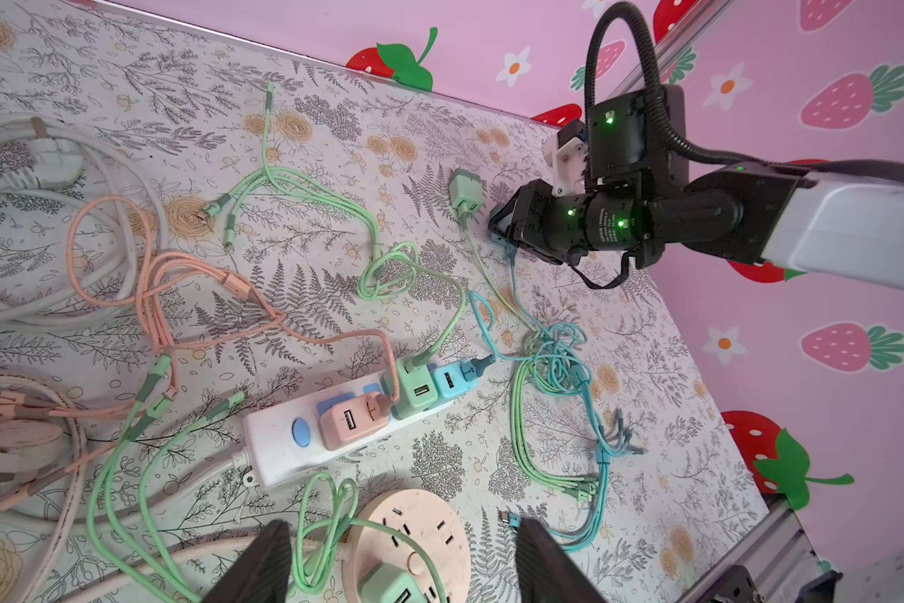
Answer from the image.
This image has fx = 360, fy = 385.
- Which way should the camera pan to bring the white power strip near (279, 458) to the centre of the view, left or right?
= left
- Fill the blank with left or right so the sentence is correct for the camera view: 'The gripper is not to the ___ of the white power strip.'
= left
